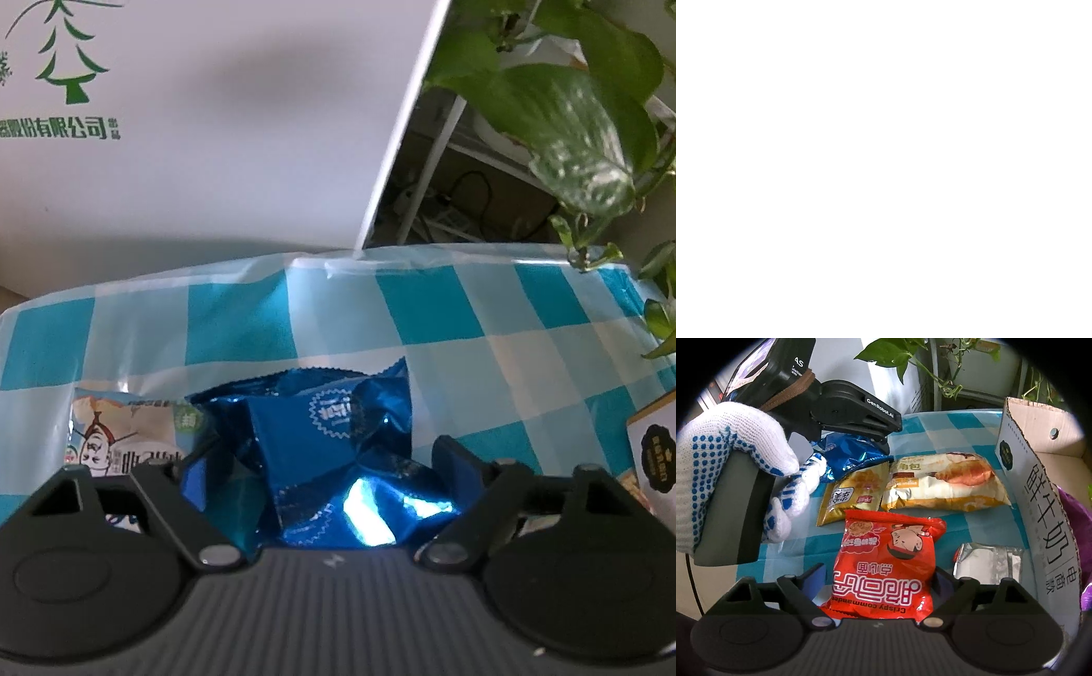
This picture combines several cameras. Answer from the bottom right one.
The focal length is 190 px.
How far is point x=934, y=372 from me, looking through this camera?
About 40.6 cm

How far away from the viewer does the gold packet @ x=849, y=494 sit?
About 20.3 cm

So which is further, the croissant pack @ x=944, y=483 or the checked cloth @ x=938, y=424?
The checked cloth

